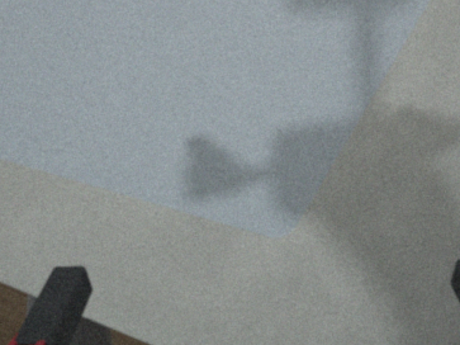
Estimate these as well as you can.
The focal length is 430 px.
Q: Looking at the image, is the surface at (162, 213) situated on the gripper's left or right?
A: Left!
